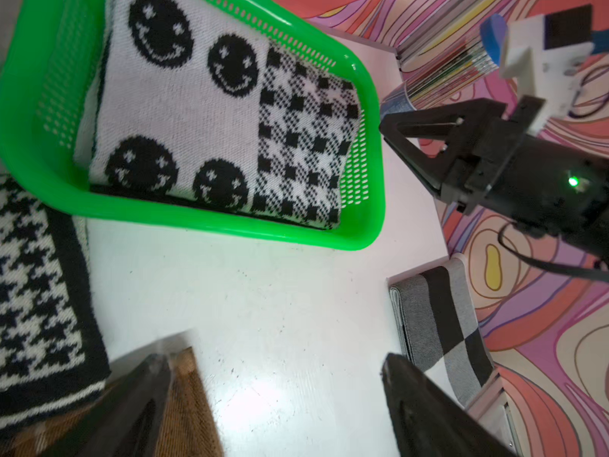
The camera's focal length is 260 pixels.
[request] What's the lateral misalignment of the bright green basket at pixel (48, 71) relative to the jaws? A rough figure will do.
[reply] From here, 7 inches to the left.
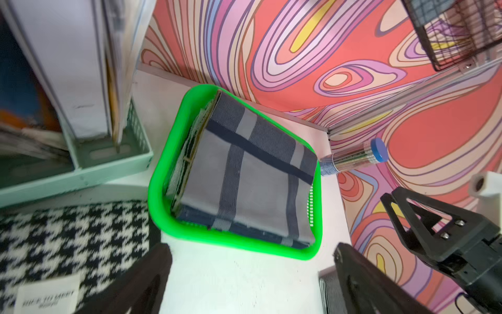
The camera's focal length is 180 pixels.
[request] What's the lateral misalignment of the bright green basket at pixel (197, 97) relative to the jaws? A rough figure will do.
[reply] From here, 4 inches to the left.
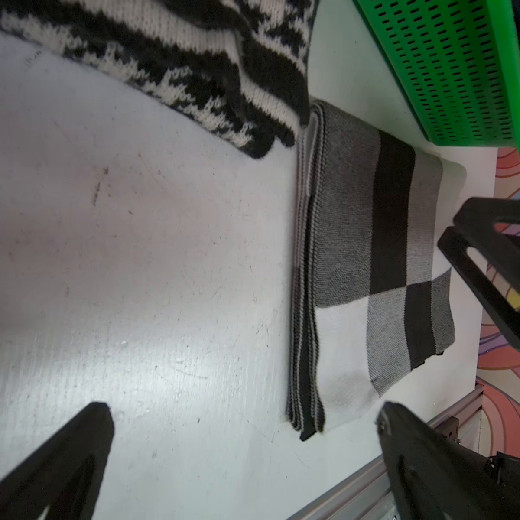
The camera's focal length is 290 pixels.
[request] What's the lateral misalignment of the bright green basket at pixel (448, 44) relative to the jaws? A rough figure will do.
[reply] From here, 7 inches to the right.
